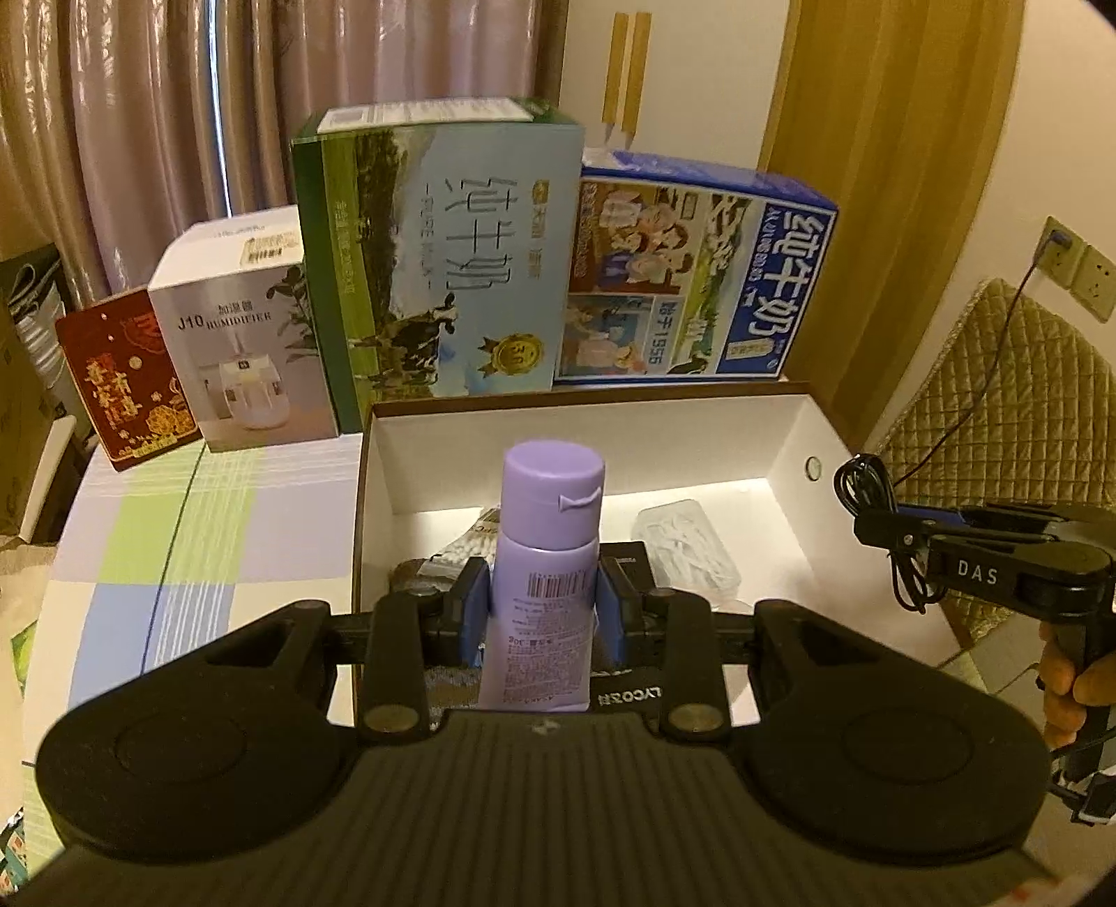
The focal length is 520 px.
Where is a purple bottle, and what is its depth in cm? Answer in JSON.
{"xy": [544, 574], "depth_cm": 13.4}
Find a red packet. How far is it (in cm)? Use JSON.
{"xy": [114, 347], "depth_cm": 32.3}
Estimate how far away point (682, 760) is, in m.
0.05
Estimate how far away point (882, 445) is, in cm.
83.1
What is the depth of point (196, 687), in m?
0.06
